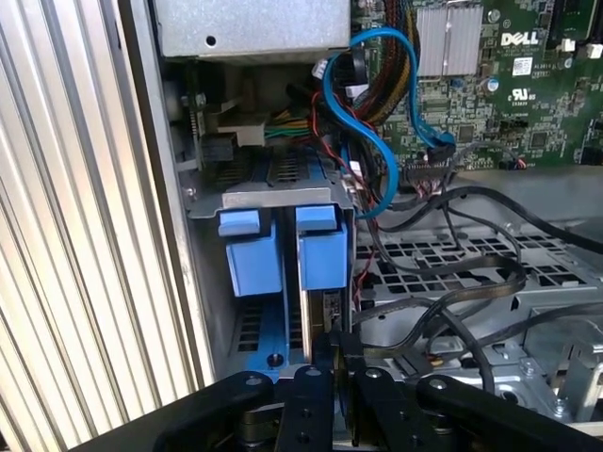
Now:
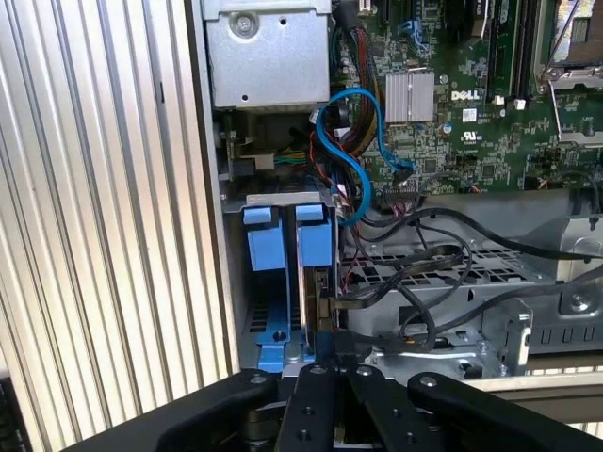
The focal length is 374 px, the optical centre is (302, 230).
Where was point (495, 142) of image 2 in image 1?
[551, 103]
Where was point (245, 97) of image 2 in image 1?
[211, 40]
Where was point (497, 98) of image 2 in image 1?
[566, 42]
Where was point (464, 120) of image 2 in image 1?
[515, 73]
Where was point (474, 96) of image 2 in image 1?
[531, 40]
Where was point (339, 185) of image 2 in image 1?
[352, 163]
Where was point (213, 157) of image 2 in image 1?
[164, 139]
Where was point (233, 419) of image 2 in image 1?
on the gripper
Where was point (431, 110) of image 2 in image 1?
[473, 60]
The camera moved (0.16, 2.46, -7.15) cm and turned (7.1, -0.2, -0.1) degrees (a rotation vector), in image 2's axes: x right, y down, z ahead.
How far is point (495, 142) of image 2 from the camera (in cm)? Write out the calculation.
Same point in image 1: (551, 103)
Lens distortion: small
Without the rotation = (551, 103) rotated by (-7.1, 0.2, 0.1) degrees = (545, 153)
Parallax in x = 545 - 495 = 50 px
Pixels from centre = 545 - 302 = 243 px
Depth = (focal length × move right - pixels from centre × move ahead) / parallax = (374 × 0.16 - 243 × (-7.15)) / 50 = (59.84 - (-1737.45)) / 50 = 1797.29 / 50 = 35.9 cm
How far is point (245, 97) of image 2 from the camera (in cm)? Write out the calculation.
Same point in image 1: (211, 40)
Lens distortion: small
Without the rotation = (211, 40) rotated by (-7.1, 0.2, 0.1) degrees = (217, 95)
Parallax in x = 217 - 245 = -28 px
Pixels from centre = 217 - 302 = -85 px
Depth = (focal length × move right - pixels from centre × move ahead) / parallax = (374 × 0.16 - (-85) × (-7.15)) / (-28) = (59.84 - 607.75) / (-28) = -547.91 / (-28) = 19.6 cm
